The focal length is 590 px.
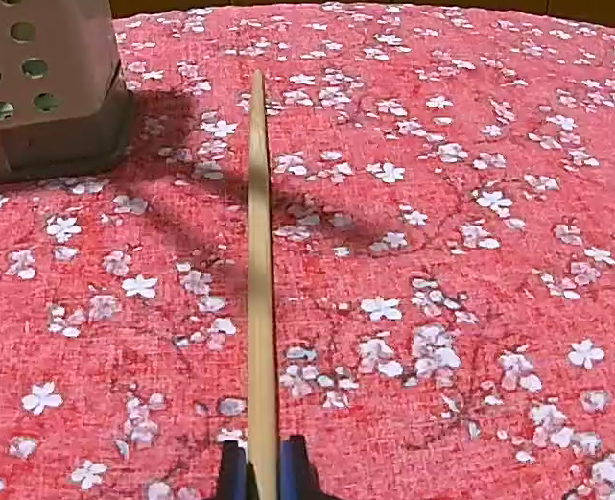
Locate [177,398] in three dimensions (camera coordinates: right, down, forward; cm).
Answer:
(-3.2, 3.6, 13.9)

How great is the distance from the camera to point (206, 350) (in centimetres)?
14.9

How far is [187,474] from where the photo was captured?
12.4 cm

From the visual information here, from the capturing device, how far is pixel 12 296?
0.163 meters

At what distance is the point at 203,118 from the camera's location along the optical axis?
0.232 meters

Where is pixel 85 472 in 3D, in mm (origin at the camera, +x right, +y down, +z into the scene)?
(-51, 51, 123)

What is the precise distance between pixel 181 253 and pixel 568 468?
4.87 inches

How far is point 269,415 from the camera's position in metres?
0.130

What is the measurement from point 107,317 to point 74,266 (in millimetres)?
26

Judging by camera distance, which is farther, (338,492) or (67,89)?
(67,89)

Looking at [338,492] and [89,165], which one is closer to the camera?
[338,492]

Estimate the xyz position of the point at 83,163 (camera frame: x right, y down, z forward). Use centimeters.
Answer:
(-8.2, -3.4, 20.7)

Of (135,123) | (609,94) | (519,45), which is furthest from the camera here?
(519,45)

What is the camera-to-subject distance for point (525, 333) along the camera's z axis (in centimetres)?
15.3

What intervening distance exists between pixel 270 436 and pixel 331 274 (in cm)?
5.7

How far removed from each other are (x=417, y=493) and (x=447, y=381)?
0.032 meters

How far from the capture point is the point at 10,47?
0.170 m

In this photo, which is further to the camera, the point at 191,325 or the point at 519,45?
the point at 519,45

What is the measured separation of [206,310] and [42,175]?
0.097 m

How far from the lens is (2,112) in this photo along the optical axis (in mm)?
190

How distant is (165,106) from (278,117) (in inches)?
1.95

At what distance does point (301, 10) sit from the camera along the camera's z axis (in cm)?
31.5

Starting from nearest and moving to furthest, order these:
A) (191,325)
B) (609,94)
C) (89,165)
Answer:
(191,325), (89,165), (609,94)
